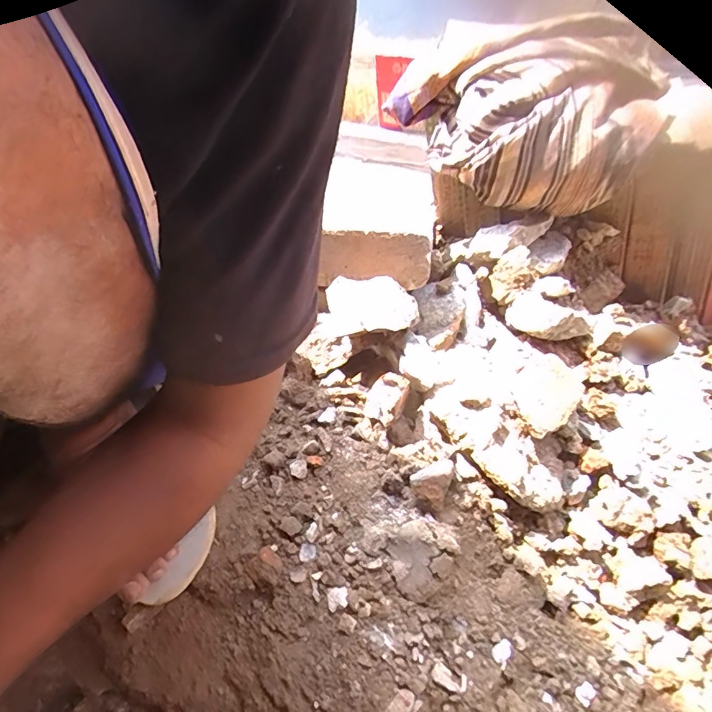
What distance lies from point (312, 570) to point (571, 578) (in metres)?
0.258

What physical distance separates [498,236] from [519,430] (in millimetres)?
261

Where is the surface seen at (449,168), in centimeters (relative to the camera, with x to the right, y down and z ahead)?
(11.9, -23.7, 58.9)

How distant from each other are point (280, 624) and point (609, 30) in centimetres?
71.3

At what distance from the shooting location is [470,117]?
582mm

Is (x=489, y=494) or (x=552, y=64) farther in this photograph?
(x=552, y=64)

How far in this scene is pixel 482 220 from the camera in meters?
0.695

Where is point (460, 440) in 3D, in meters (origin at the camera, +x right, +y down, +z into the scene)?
(0.103, 0.084, 0.460)

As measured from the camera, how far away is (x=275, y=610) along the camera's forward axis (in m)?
0.445

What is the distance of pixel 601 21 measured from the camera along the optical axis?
1.738ft

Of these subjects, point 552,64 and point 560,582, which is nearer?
point 560,582

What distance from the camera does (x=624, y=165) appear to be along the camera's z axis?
0.541 metres

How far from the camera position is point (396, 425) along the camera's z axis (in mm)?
495

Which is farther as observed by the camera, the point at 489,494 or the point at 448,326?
the point at 448,326

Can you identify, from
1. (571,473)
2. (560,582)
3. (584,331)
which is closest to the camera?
(560,582)

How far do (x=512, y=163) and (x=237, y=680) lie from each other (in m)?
0.639

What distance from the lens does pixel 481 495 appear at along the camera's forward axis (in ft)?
1.490

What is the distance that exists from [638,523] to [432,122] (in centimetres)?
56.6

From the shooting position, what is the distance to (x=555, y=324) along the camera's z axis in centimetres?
53.3

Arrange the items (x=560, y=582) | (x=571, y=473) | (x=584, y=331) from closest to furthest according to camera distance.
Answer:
1. (x=560, y=582)
2. (x=571, y=473)
3. (x=584, y=331)

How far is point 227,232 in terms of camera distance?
231 mm

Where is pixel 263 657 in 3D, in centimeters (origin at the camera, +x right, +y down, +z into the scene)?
(-8.8, 28.8, 44.0)

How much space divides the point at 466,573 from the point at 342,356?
258 millimetres
